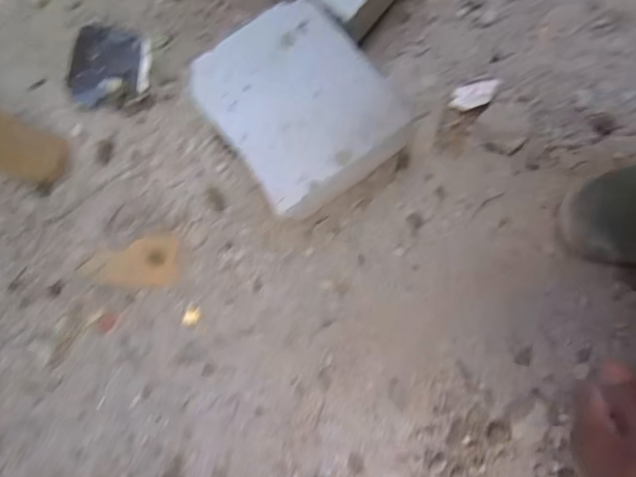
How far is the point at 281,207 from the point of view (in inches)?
18.53

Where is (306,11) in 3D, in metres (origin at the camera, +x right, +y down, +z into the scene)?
(-0.012, -0.238, 0.500)

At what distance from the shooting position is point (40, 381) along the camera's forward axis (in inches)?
19.86

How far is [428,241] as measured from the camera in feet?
1.730

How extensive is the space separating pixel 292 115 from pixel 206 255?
180 millimetres

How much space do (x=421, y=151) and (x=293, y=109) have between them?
0.521 feet

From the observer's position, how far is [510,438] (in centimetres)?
48.6

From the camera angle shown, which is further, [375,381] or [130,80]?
[130,80]

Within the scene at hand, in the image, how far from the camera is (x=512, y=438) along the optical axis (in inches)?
19.10

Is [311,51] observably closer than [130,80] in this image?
Yes

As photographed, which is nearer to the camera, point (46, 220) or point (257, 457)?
point (257, 457)

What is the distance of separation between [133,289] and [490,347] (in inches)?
15.40

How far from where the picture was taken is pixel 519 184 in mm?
534

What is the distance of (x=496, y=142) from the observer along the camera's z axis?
0.536 m

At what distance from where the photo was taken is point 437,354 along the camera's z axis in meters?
0.512

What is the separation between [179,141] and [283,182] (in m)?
0.166

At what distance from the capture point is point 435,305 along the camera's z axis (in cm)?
52.2

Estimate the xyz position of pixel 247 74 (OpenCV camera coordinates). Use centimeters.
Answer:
(-7.3, -17.1, 49.9)

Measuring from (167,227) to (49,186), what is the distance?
0.150m

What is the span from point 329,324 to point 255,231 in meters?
0.130

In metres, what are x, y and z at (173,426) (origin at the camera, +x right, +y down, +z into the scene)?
(-0.150, 0.195, 0.496)
